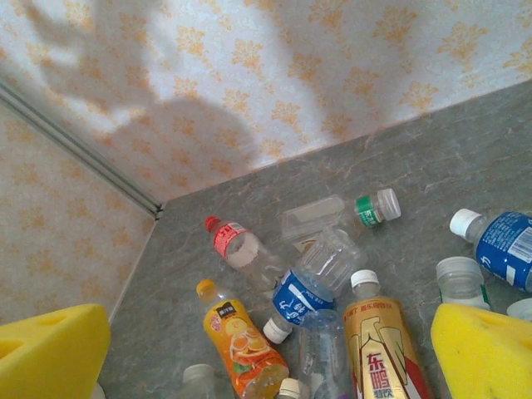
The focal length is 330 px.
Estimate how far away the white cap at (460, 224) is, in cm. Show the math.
True size ≈ 3.0 cm
Edge pixels: (455, 233), (470, 210)
Size in the image = √((470 − 455)² + (233 − 210)²) = 27 px
Depth = focal length × true size / size in the image = 330 × 3.0 / 27 = 36.7 cm
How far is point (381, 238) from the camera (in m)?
0.437
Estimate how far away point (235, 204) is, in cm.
67.8
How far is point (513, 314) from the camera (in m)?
0.274
